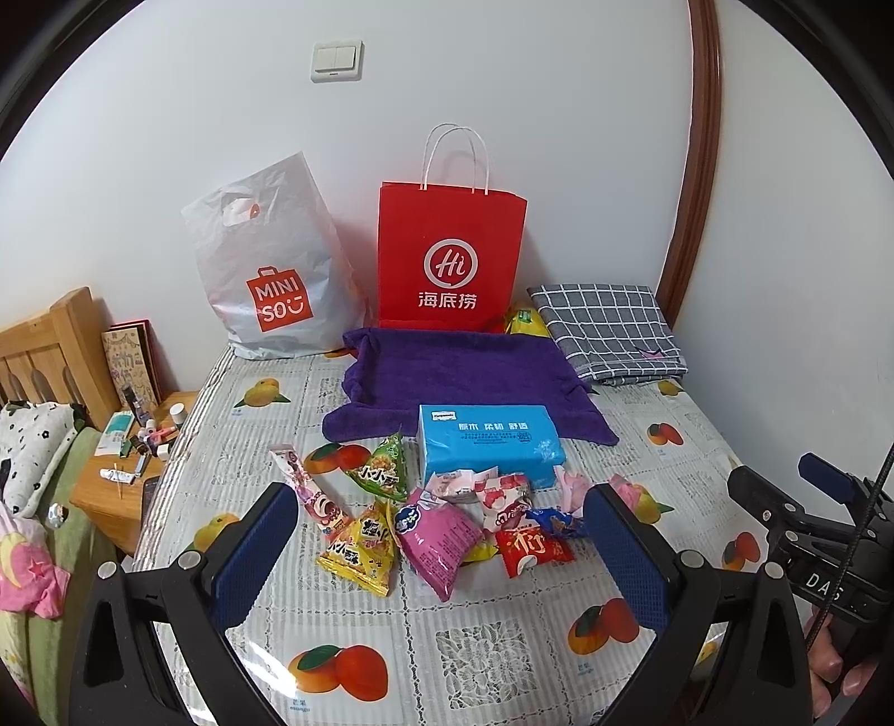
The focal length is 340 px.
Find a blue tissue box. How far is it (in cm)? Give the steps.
Position in the image: (457, 437)
Edge pixels: (418, 446), (561, 447)
Size in pixels = sqrt((561 - 418)^2 + (447 - 446)^2) = 143 px
Actual size ≈ 15.4 cm
Depth = focal length * actual size / size in pixels = 340 * 15.4 / 143 = 36.6 cm
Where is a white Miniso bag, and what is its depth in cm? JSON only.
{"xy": [274, 268], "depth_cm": 42.7}
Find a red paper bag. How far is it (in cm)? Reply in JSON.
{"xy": [448, 243], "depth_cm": 48.8}
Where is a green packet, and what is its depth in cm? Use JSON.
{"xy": [383, 474], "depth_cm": 33.6}
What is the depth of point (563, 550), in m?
0.29
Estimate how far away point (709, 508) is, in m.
0.35
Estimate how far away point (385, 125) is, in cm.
45.9
